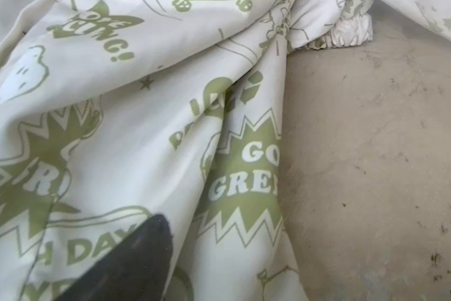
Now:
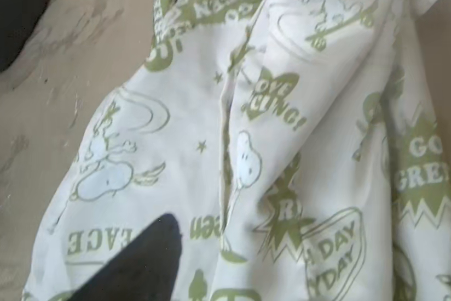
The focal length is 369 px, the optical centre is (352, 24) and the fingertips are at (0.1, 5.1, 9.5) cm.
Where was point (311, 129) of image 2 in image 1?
[135, 75]
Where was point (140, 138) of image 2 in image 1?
out of view
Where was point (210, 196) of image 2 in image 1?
out of view
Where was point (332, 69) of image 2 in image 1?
[189, 28]
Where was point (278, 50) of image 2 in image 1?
out of view
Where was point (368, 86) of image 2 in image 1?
[220, 69]
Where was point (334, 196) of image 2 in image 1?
[123, 184]
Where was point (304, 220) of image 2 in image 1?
[62, 204]
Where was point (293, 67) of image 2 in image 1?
[140, 13]
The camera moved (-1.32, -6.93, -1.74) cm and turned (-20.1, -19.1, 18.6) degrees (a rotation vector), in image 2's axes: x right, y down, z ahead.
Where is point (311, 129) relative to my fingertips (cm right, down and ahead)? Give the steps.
Same point in image 1: (135, 75)
Lens distortion: small
Without the rotation = (135, 75) rotated by (20.1, 19.1, -18.6) degrees = (282, -13)
Shift in y = -13 − 129 = -142 px
Pixels from centre = -13 − 24 = -37 px
Depth = (focal length × move down − pixels from centre × move ahead) / shift = (369 × (-6.93) − (-37) × (-1.74)) / (-142) = (-2557.17 − 64.38) / (-142) = -2621.55 / (-142) = 18.5 cm
Right of the camera ≈ -2.0 cm
Down from the camera ≈ 4.9 cm
From the fingertips = (right, down, depth) − fingertips = (-2.0, 4.9, 18.5) − (0.1, 5.1, 9.5) = (-2.1, -0.2, 9.0) cm
Between the fingers? no
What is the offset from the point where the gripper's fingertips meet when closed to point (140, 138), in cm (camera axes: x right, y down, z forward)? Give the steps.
Same point in image 1: out of view, so can't triangulate
Depth ≈ 23.1 cm
Right of the camera ≈ -13.3 cm
Down from the camera ≈ 6.7 cm
From the fingertips = (right, down, depth) − fingertips = (-13.3, 6.7, 23.1) − (0.1, 5.1, 9.5) = (-13.4, 1.6, 13.6) cm
Between the fingers? no
